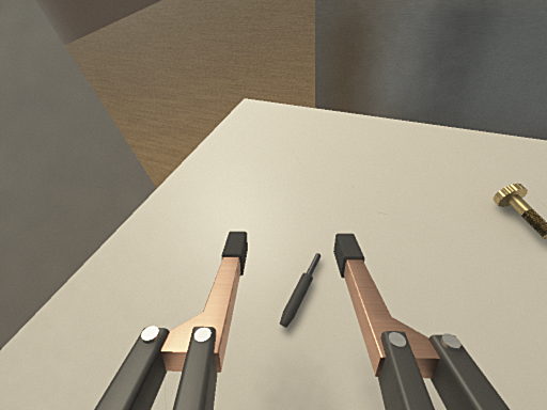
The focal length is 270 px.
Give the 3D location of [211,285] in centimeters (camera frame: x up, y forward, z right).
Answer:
(-5.6, 18.5, -4.3)

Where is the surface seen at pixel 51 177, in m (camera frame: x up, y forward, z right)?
(0.049, 0.481, -0.397)

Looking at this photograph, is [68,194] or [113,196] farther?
[113,196]

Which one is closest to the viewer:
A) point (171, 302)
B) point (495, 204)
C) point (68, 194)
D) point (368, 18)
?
point (171, 302)

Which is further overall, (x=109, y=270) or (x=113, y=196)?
(x=113, y=196)

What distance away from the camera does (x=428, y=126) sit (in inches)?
10.57

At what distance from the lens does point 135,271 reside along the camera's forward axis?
19.9cm

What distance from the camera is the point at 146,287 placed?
0.190m

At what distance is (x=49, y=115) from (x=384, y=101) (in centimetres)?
63.1

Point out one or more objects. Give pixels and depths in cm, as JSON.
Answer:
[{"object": "plug", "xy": [298, 294], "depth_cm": 16.6}, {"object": "bolt", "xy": [516, 201], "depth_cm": 18.6}]

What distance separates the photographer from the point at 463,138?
0.825ft

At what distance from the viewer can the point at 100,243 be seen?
604 millimetres

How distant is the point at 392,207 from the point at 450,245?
0.150 feet

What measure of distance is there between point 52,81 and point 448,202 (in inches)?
23.25

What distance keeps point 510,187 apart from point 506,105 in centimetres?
42.7

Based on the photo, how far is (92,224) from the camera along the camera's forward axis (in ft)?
1.882

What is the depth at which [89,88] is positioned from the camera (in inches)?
19.60

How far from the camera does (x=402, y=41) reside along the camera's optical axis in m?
0.482
